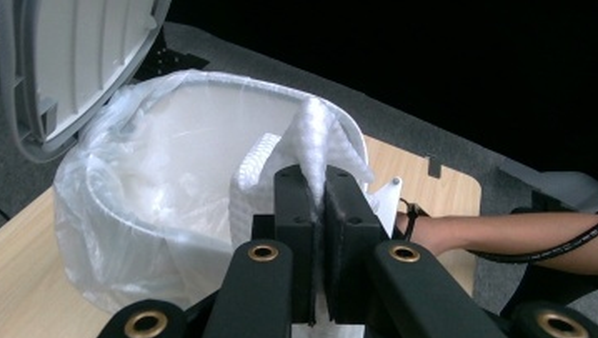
Between the spot at (413, 134) and the tissue at (317, 134), which is at greater depth?
Options: the tissue at (317, 134) | the spot at (413, 134)
Answer: the spot at (413, 134)
What's the distance from my viewpoint to the spot at (245, 125)?
Options: 60 cm | 36 cm | 22 cm | 13 cm
Answer: 36 cm
Depth to the spot at (590, 253), please.
Options: 45 cm | 30 cm
Answer: 45 cm
Of the spot at (179, 29) and the spot at (527, 255), which is a longer way from the camera?
Options: the spot at (179, 29) | the spot at (527, 255)
Answer: the spot at (179, 29)
From this vantage point, how far off is the spot at (115, 74)?
Options: 127 cm | 273 cm | 28 cm | 59 cm
Answer: 28 cm
How far is the spot at (472, 275) from where the picture was taken?
Options: 35 cm | 52 cm
Answer: 52 cm
Find the real distance, not the image one, between the spot at (245, 125) and the tissue at (317, 134).
Options: 39 cm | 16 cm | 11 cm | 25 cm
Answer: 25 cm
